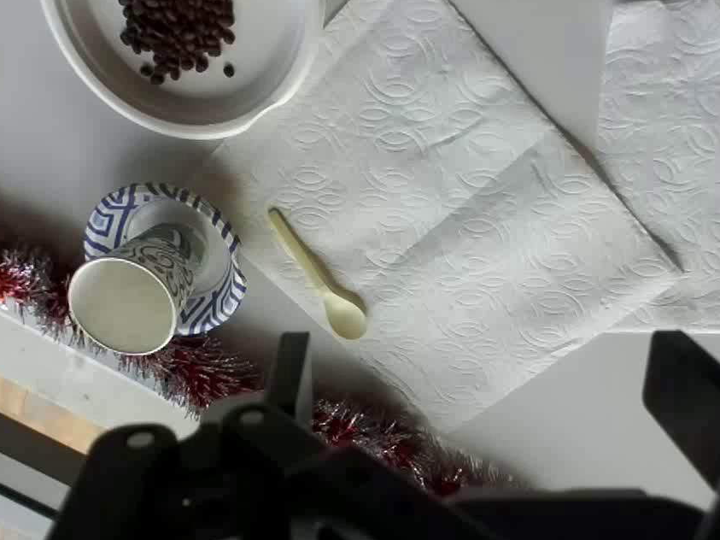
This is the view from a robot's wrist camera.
For my lab report, what is the width of the white patterned cup?
(1) 8cm (2) 4cm
(1) 8cm
What does the white patterned cup measure lengthwise?
(1) 48cm (2) 23cm (3) 11cm
(3) 11cm
Given the pale tan spoon seen at (342, 302) and the white patterned cup, return the one farther from the camera.
(1) the pale tan spoon (2) the white patterned cup
(1) the pale tan spoon
